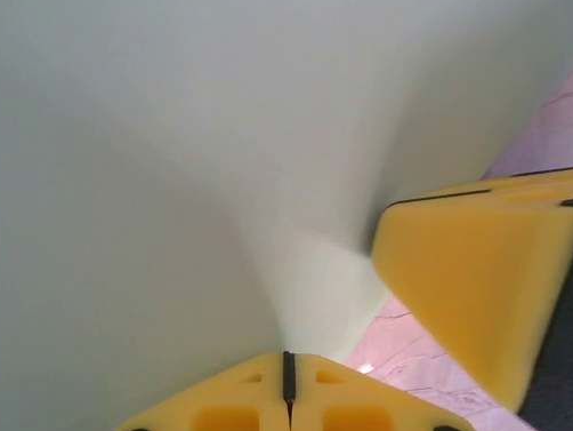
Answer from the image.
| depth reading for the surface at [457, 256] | 3.0 inches. |
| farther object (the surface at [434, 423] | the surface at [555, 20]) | The surface at [555, 20]. |
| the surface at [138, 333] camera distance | 3.0 inches. |
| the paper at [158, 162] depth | 2.7 inches. |
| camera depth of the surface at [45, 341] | 2.6 inches. |
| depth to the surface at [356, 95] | 3.4 inches. |
